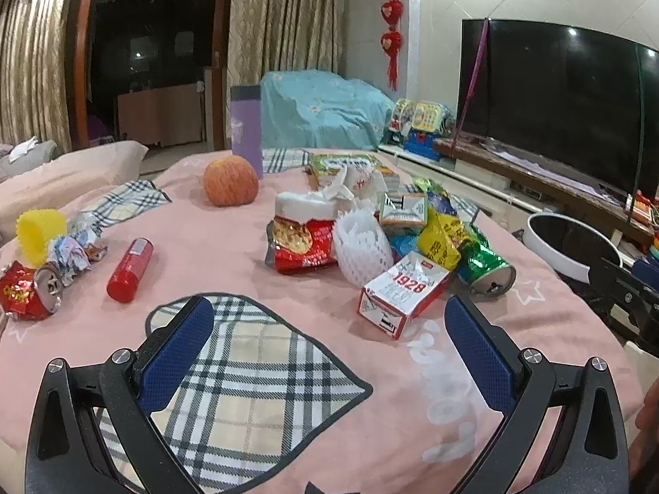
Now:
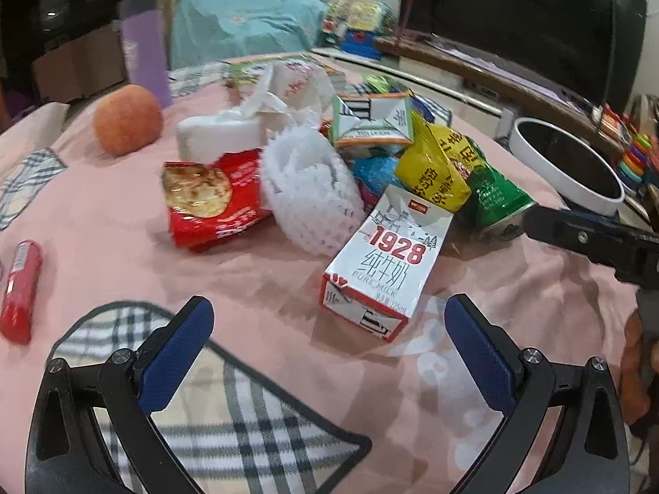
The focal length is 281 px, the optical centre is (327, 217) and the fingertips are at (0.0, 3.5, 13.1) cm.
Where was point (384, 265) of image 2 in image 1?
[398, 290]
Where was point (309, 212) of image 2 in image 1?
[359, 258]
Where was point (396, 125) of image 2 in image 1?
[417, 213]
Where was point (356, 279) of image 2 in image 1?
[380, 293]
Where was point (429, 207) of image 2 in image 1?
[434, 265]
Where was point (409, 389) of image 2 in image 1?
[402, 362]
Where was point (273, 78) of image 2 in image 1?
[346, 176]
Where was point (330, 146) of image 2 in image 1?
[377, 224]
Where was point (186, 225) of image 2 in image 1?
[283, 254]
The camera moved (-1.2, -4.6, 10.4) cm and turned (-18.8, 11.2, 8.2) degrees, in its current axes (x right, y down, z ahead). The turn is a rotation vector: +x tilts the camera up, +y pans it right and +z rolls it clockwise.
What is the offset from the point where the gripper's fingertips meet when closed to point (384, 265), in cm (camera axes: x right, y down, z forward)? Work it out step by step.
Same point in image 1: (398, 290)
Lens distortion: small
Without the rotation = (398, 290) rotated by (18.8, -11.2, -8.2) degrees = (343, 189)
Disparity in y = 189 − 265 = -76 px
Pixels from centre = 189 − 217 = -28 px
Depth = (focal length × move down − pixels from centre × move ahead) / disparity = (281 × (-4.6) − (-28) × 10.4) / (-76) = (-1292.6 − (-291.2)) / (-76) = -1001.4 / (-76) = 13.2 cm
Right of the camera ≈ 2.8 cm
Down from the camera ≈ 2.3 cm
Offset = (right, down, depth) − fingertips = (2.8, 2.3, 13.2) − (0.0, 3.5, 13.1) = (2.8, -1.2, 0.1) cm
Between the fingers? maybe
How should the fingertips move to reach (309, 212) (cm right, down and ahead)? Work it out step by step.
Same point in image 1: (359, 258)
Lens distortion: small
Without the rotation = (359, 258) rotated by (18.8, -11.2, -8.2) degrees = (302, 164)
Disparity in y = 164 − 212 = -48 px
Pixels from centre = 164 − 217 = -53 px
Depth = (focal length × move down − pixels from centre × move ahead) / disparity = (281 × (-4.6) − (-53) × 10.4) / (-48) = (-1292.6 − (-551.2)) / (-48) = -741.4 / (-48) = 15.4 cm
Right of the camera = (x − centre x) × depth / focal length = (309 − 327) × 15.4 / 281 = -1.0 cm
Down from the camera = (y − centre y) × depth / focal length = (212 − 217) × 15.4 / 281 = -0.3 cm
Offset = (right, down, depth) − fingertips = (-1.0, -0.3, 15.4) − (0.0, 3.5, 13.1) = (-1.0, -3.8, 2.3) cm
Between the fingers? no
